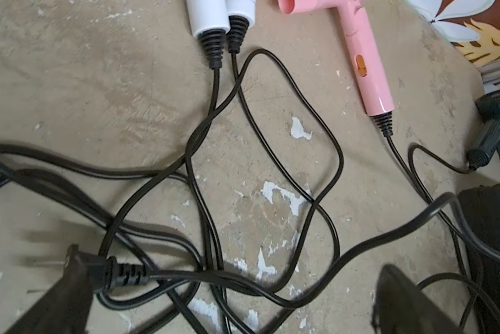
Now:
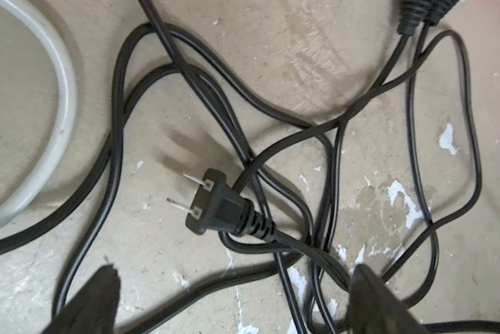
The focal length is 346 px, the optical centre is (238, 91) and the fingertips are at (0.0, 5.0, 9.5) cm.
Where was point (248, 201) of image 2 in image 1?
[111, 258]
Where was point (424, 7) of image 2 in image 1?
[220, 43]
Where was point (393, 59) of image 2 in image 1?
[215, 90]
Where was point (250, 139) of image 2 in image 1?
[107, 206]
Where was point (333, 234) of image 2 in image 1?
[223, 252]
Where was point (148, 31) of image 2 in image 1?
out of view
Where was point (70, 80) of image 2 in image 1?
out of view
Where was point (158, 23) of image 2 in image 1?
out of view
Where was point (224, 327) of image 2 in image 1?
out of view
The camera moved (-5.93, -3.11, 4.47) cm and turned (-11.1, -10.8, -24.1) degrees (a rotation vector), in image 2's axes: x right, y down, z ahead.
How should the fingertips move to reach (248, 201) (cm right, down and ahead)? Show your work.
Same point in image 1: (111, 258)
Lens distortion: small
Without the rotation = (111, 258) rotated by (11.1, 10.8, 24.1) degrees = (147, 131)
Parallax in x = 147 - 248 = -101 px
Pixels from centre = 147 - 238 = -91 px
Depth = (focal length * move right - pixels from centre * move ahead) / parallax = (346 * (-5.93) - (-91) * 4.47) / (-101) = (-2051.78 - (-406.77)) / (-101) = -1645.01 / (-101) = 16.3 cm
Right of the camera ~ 0.4 cm
Down from the camera ~ 4.8 cm
Offset = (right, down, depth) - fingertips = (0.4, 4.8, 16.3) - (0.0, 5.0, 9.5) = (0.4, -0.2, 6.8) cm
Is that point where the fingertips would close? no
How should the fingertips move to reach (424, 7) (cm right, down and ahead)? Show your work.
Same point in image 1: (220, 43)
Lens distortion: small
Without the rotation = (220, 43) rotated by (11.1, 10.8, 24.1) degrees = (322, -17)
Parallax in x = 322 - 424 = -102 px
Pixels from centre = 322 - 238 = 84 px
Depth = (focal length * move right - pixels from centre * move ahead) / parallax = (346 * (-5.93) - 84 * 4.47) / (-102) = (-2051.78 - 375.48) / (-102) = -2427.26 / (-102) = 23.8 cm
Right of the camera ~ 12.9 cm
Down from the camera ~ -5.4 cm
Offset = (right, down, depth) - fingertips = (12.9, -5.4, 23.8) - (0.0, 5.0, 9.5) = (12.9, -10.4, 14.3) cm
Is that point where the fingertips would close? no
